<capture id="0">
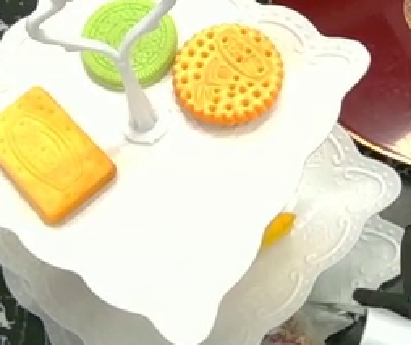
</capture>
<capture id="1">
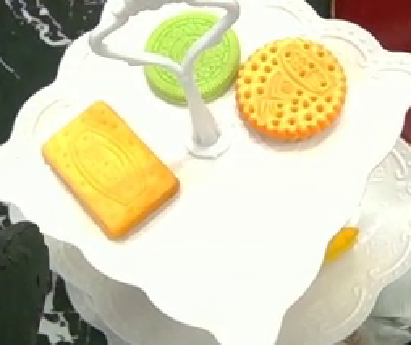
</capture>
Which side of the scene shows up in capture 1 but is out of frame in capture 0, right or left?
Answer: left
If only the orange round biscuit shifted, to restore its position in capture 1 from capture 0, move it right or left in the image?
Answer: right
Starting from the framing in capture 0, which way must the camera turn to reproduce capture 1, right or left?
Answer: left
